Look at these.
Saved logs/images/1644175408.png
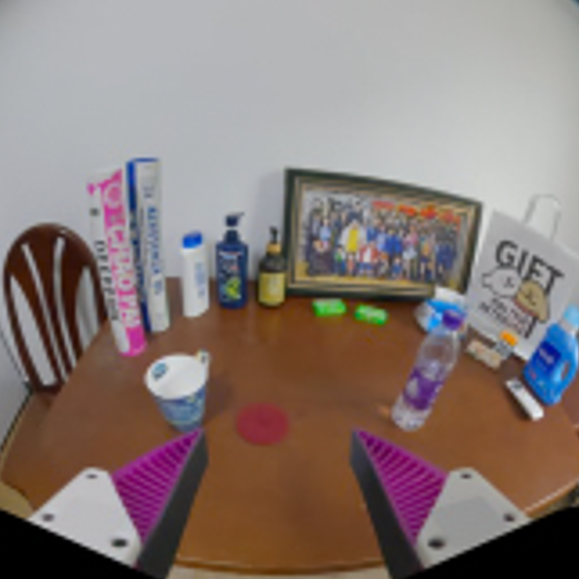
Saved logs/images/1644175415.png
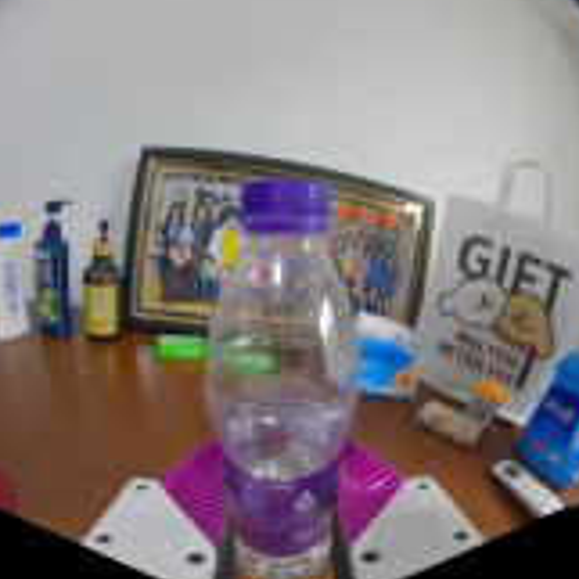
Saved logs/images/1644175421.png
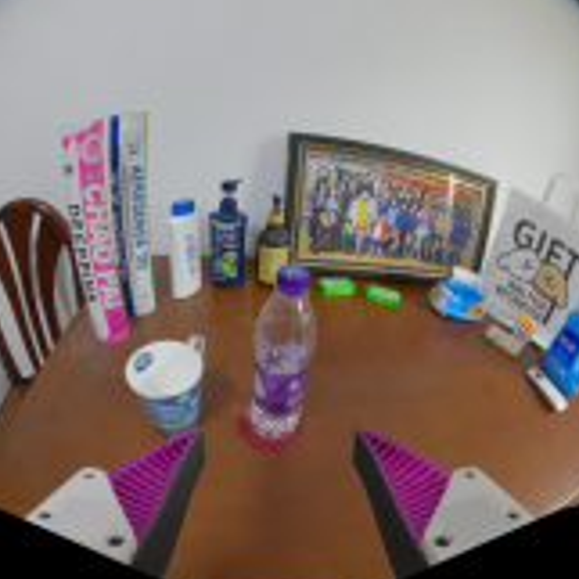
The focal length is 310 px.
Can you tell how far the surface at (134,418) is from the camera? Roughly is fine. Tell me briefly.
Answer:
The depth of the surface at (134,418) is 15 inches.
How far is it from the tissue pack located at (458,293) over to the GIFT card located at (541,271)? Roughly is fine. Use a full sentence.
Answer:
The real-world distance between the tissue pack located at (458,293) and the GIFT card located at (541,271) is approximately 10 inches.
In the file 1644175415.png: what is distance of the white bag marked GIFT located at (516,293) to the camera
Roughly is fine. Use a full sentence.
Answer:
The white bag marked GIFT located at (516,293) has a depth from the camera of 16 inches.
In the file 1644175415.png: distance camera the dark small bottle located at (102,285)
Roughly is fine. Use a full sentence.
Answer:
Looking through the camera, the dark small bottle located at (102,285) is about 18 inches away.
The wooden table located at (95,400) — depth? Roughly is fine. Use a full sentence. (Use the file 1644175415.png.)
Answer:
The wooden table located at (95,400) appears at a camera distance of 13 inches.
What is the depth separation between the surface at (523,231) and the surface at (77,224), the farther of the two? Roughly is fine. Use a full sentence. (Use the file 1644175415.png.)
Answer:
The depth of the surface at (77,224) exceeds that of the surface at (523,231) by 6 inches.
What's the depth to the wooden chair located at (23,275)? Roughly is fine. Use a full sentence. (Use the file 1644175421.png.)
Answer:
Judging by eye, the wooden chair located at (23,275) is 25 inches from the camera.
